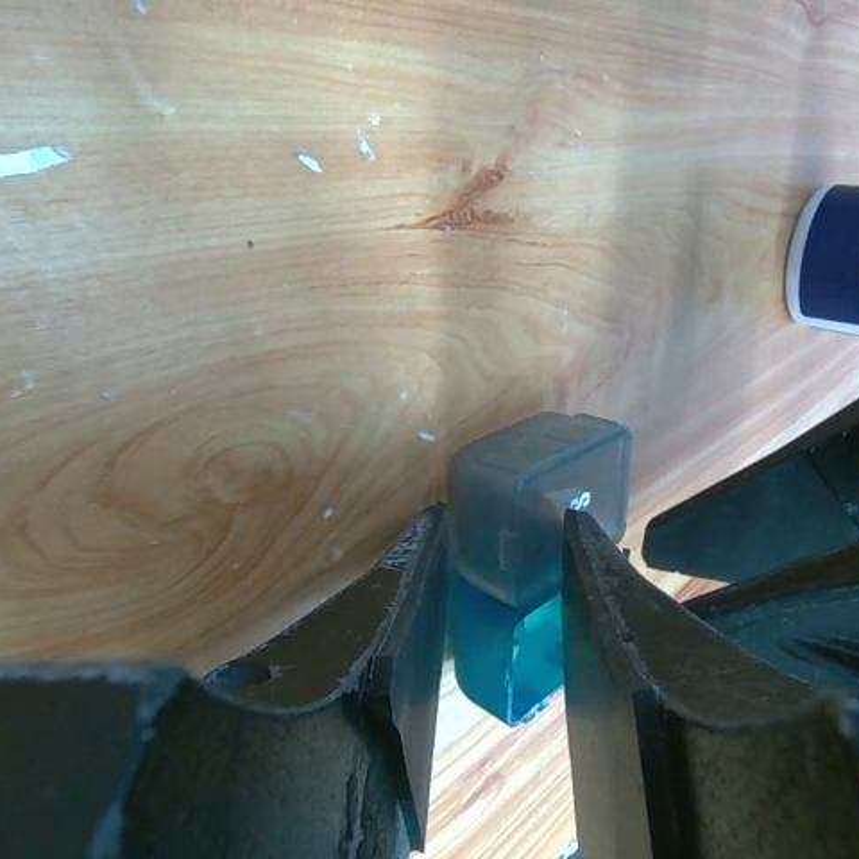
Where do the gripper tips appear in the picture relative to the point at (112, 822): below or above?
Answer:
above
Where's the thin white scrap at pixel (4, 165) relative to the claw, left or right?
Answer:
left
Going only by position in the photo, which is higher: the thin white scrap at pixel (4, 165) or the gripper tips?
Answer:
the thin white scrap at pixel (4, 165)
